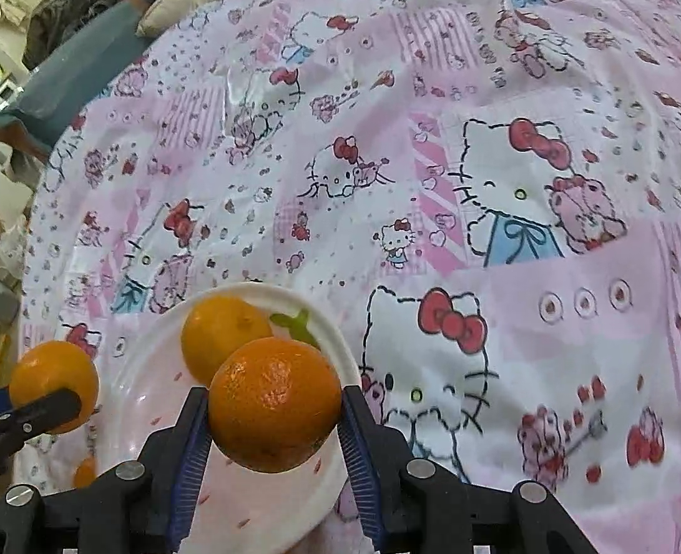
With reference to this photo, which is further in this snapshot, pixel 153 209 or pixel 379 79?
pixel 153 209

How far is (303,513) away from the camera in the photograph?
174 millimetres

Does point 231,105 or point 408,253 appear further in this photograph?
point 231,105

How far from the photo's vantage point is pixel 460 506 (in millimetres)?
64

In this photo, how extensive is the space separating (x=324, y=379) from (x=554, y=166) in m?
0.231

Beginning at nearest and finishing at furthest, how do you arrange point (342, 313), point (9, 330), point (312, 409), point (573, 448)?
1. point (312, 409)
2. point (573, 448)
3. point (342, 313)
4. point (9, 330)

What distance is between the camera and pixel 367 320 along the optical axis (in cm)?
23.2

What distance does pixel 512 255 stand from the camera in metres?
0.220

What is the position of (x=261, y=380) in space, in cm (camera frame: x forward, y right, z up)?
(10.1, -2.1, -2.8)

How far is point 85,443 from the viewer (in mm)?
248

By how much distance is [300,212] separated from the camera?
29.2 centimetres

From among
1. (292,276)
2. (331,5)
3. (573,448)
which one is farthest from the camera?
(331,5)

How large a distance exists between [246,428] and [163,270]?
26.3 centimetres

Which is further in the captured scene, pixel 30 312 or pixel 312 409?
pixel 30 312

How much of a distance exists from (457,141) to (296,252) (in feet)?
0.516

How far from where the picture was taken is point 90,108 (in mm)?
417

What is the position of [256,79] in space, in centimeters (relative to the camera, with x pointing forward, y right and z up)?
(40.5, -9.0, 23.5)

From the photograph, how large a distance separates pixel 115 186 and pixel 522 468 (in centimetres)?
49.5

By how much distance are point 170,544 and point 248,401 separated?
0.154ft

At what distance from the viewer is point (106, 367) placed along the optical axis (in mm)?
280

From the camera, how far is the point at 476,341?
20.0 centimetres

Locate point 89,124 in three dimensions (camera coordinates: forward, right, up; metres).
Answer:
(0.413, -0.329, 0.217)

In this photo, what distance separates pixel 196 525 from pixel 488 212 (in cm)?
27.8
